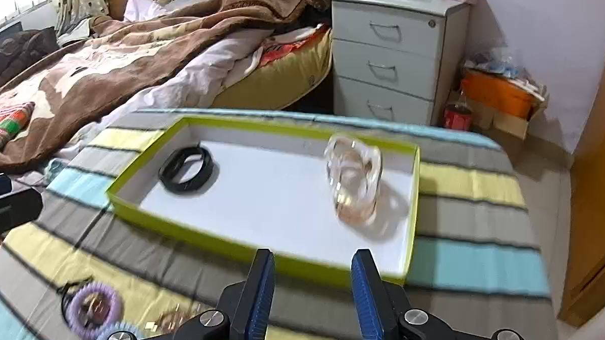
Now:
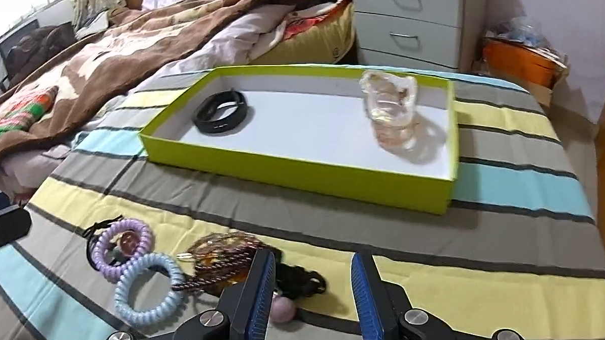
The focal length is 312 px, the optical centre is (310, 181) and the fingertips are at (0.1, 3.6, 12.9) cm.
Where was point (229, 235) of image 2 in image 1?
[192, 309]
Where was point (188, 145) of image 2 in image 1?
[151, 214]
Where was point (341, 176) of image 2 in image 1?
[300, 259]
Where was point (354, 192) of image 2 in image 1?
[311, 274]
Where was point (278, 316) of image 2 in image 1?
out of view
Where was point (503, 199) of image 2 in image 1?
[459, 279]
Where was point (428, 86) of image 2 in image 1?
[396, 150]
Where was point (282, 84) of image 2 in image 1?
[250, 139]
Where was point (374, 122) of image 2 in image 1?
[335, 200]
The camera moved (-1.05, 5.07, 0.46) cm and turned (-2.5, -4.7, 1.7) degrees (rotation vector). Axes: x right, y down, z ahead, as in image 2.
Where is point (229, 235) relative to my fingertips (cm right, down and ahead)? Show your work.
Same point in image 1: (192, 309)
Lens distortion: too large to triangulate
Depth by eye ~ 20.4 cm
Right of the camera ~ -5.5 cm
Down from the camera ~ 3.7 cm
From the fingertips = (right, down, depth) - fingertips = (-5.5, 3.7, 20.4) - (0.1, 3.6, 12.9) = (-5.6, 0.1, 7.5) cm
Between the fingers? no
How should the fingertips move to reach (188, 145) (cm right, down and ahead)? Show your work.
Same point in image 1: (151, 214)
Lens distortion: too large to triangulate
Depth by eye ~ 24.0 cm
Right of the camera ~ -10.0 cm
Down from the camera ~ -3.0 cm
From the fingertips = (right, down, depth) - fingertips = (-10.0, -3.0, 24.0) - (0.1, 3.6, 12.9) = (-10.1, -6.6, 11.1) cm
Between the fingers? no
